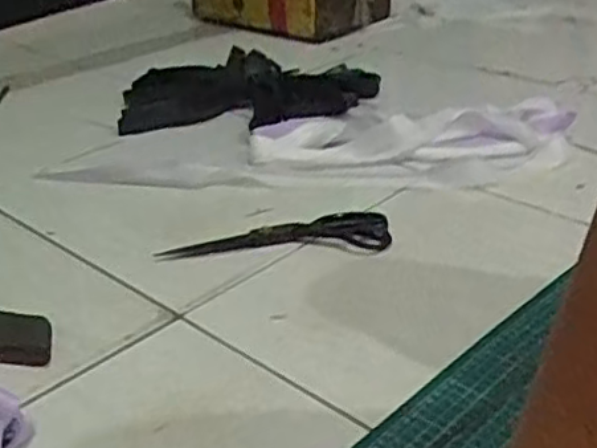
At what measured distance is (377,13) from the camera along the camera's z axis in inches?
66.31

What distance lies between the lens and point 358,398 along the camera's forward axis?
64.5 centimetres

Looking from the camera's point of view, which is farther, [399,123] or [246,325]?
[399,123]

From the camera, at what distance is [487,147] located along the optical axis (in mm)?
1051

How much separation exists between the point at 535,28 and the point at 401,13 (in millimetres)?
320

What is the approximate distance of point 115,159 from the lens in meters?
1.022

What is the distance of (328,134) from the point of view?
43.02 inches

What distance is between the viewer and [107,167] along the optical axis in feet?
3.273

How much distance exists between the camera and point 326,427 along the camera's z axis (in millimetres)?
613

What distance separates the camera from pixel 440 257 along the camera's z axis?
826 mm

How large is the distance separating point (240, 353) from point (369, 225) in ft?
0.762

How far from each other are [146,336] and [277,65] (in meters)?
0.802

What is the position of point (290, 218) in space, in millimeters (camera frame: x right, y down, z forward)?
(-9, -7, 886)

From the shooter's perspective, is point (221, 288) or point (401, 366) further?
point (221, 288)

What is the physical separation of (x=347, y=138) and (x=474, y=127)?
170 millimetres

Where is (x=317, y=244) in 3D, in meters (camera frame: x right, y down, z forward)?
(0.019, 0.021, 0.841)

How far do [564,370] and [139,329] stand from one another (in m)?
0.533

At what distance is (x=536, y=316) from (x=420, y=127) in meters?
0.431

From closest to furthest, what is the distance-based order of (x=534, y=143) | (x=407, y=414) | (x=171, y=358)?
(x=407, y=414)
(x=171, y=358)
(x=534, y=143)

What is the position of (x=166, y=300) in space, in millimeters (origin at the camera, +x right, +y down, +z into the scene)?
(-124, 71, 753)

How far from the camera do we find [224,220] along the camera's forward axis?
2.919 feet

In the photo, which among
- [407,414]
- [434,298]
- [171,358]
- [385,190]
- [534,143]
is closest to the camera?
[407,414]
